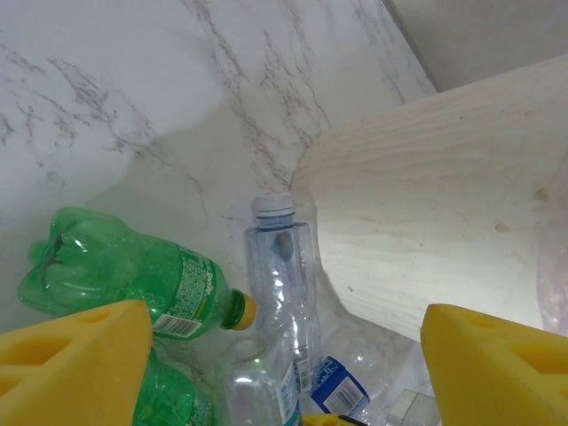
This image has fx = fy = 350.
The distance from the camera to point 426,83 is 52.9 cm.
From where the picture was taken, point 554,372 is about 6.7 cm away.
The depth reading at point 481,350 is 6.8 cm.
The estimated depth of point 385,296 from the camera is 27.0 cm.
